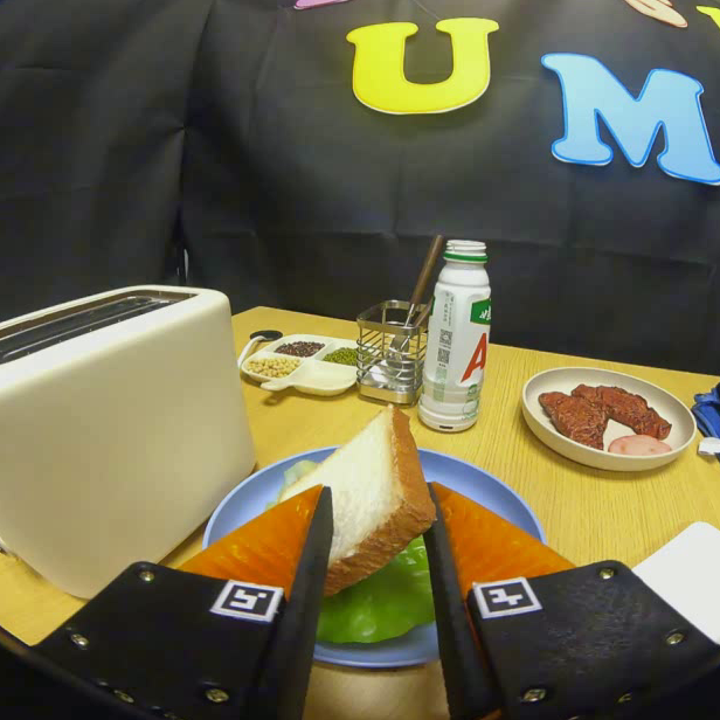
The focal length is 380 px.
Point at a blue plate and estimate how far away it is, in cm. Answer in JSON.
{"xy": [482, 486], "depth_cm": 25.6}
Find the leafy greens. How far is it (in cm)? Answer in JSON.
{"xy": [381, 603], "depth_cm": 14.2}
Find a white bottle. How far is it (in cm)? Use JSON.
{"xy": [458, 340], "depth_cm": 34.7}
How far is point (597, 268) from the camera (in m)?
0.599
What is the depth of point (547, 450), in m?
0.344
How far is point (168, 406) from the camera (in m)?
0.188
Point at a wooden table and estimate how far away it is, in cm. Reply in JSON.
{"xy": [628, 504], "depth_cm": 25.0}
